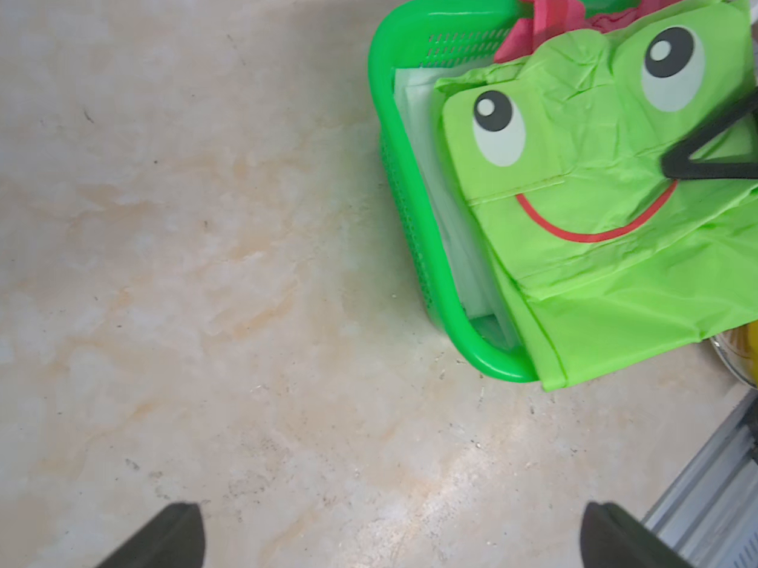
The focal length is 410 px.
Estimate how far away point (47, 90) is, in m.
0.286
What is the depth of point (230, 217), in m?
0.313
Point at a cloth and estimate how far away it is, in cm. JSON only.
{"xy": [638, 261], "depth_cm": 28.3}
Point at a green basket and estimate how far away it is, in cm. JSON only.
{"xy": [440, 30], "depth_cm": 29.5}
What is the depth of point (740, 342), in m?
0.467
